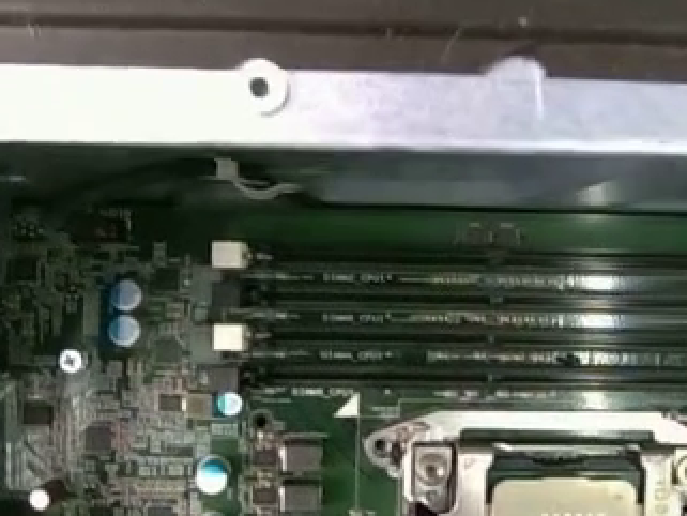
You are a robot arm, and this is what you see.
Prompt: Farther one, the spot at pixel (636, 217) or the spot at pixel (546, 95)?
Response: The spot at pixel (636, 217)

Prompt: the depth at the spot at pixel (215, 514)?
Response: Roughly 21.8 centimeters

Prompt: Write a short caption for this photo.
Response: A close view of a green circuit board inside a metal computer chassis.

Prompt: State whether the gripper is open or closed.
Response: No gripper is visible in the photo, so it isn't possible to say whether it is open or closed.

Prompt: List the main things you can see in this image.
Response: Memory slots with black and white latches, a processor in a metal socket frame, blue-and-silver capacitors, screws, a cable and a metal rail are in view.

Prompt: How far away does the point seen at (568, 457) sit from the point where this was shot?
Response: Roughly 22.5 centimeters

